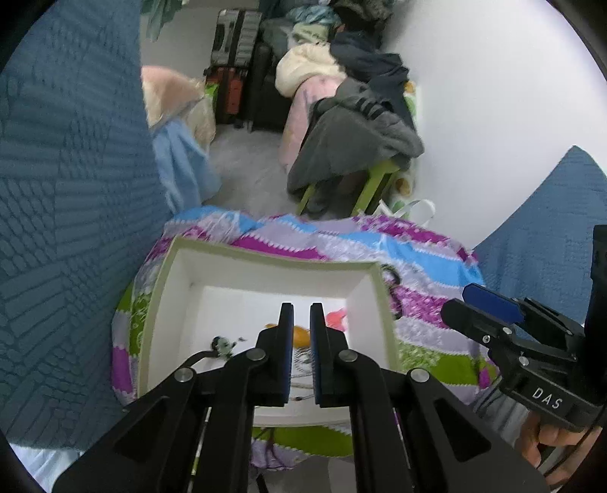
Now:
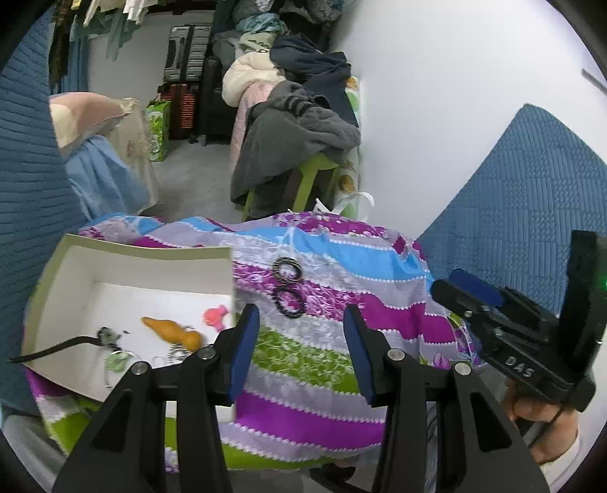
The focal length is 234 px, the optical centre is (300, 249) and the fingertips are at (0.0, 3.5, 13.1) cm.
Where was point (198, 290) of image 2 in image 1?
[314, 294]
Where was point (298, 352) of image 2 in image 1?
[402, 349]
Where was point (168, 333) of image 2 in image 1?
[295, 338]
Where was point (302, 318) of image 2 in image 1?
[401, 319]
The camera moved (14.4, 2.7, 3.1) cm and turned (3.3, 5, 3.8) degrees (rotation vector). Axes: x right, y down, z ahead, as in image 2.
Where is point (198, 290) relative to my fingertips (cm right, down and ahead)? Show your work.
Same point in image 1: (314, 294)
Lens distortion: too large to triangulate
Depth by eye ≈ 30.1 cm
Right of the camera ≈ -14.3 cm
Down from the camera ≈ 5.7 cm
Offset = (right, down, depth) - fingertips = (-14.3, 5.7, 30.1) - (0.0, 3.5, 13.1) = (-14.3, 2.2, 17.0) cm
Between the fingers? no
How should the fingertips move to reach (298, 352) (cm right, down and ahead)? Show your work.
Same point in image 1: (402, 349)
Lens distortion: too large to triangulate
Depth by eye ≈ 28.9 cm
Right of the camera ≈ -0.3 cm
Down from the camera ≈ 13.7 cm
Offset = (right, down, depth) - fingertips = (-0.3, 13.7, 28.9) - (0.0, 3.5, 13.1) = (-0.3, 10.2, 15.8) cm
Between the fingers? no
